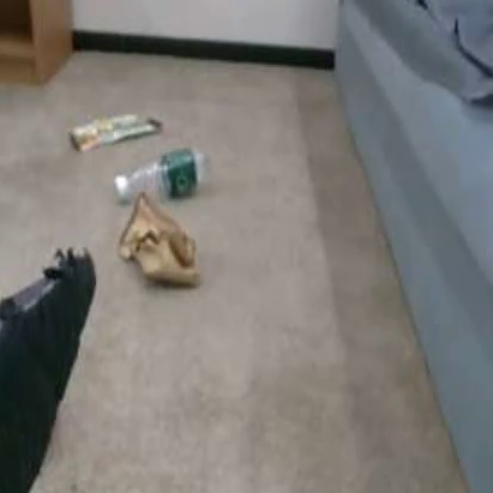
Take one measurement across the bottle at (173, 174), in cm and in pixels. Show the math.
Physical span ~ 16.6 cm
Edges: (116, 183), (205, 170)
Apparent span = sqrt((205 - 116)**2 + (183 - 170)**2) = 90 px
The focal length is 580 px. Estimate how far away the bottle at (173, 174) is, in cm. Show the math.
Distance from the camera = focal length * physical span / apparent span = 580 * 16.6 / 90 = 107.0 cm
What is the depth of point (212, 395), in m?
0.725
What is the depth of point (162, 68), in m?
1.730
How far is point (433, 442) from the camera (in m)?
0.698
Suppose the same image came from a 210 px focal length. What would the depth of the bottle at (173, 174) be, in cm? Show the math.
Distance from the camera = focal length * physical span / apparent span = 210 * 16.6 / 90 = 38.7 cm
